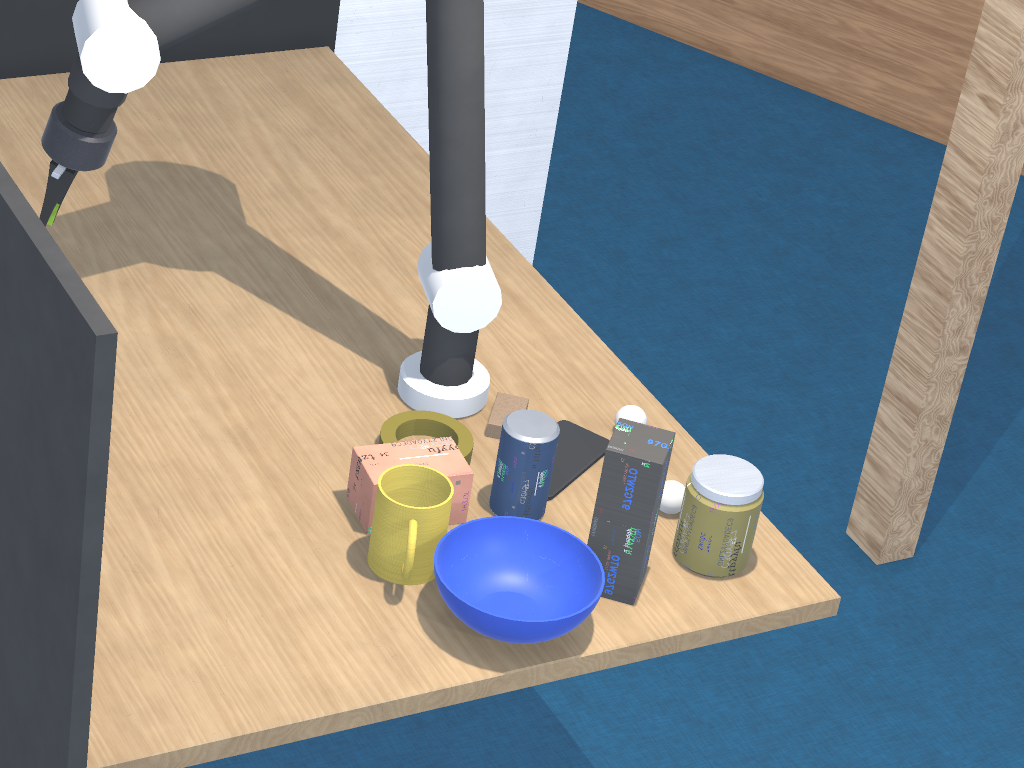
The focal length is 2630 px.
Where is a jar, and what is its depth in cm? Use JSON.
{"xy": [719, 516], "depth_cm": 295.8}
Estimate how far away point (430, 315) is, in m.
3.170
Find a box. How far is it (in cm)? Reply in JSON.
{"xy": [629, 505], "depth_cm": 287.7}
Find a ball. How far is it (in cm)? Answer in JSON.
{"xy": [672, 497], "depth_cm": 307.9}
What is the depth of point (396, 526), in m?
2.878
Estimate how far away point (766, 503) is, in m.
4.599
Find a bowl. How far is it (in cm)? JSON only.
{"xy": [517, 578], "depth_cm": 294.0}
